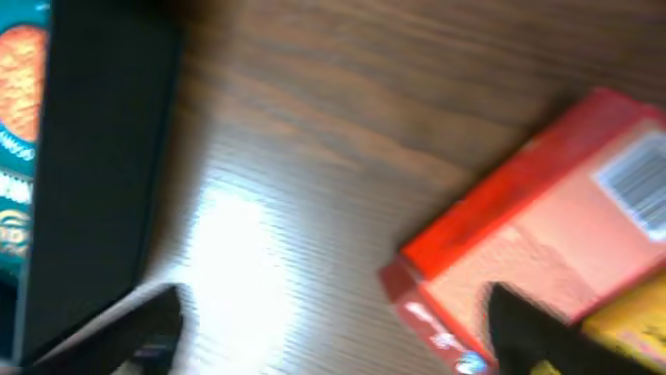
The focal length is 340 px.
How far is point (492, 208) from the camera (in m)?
0.158
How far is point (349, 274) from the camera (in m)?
0.210
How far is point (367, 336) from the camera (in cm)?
21.7
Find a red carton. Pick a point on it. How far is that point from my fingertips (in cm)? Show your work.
Where the fingertips would meet: at (329, 310), depth ≈ 9.5 cm
Red carton: at (542, 240), depth ≈ 15.0 cm
Ahead = object depth - fingertip depth = 15.0 - 9.5 = 5.5 cm
Right of the fingertips ≈ 9.6 cm
Down from the fingertips ≈ -1.1 cm
Total distance = √(ahead² + right² + down²) = √(5.5² + 9.6² + (-1.1)²) = 11.1 cm
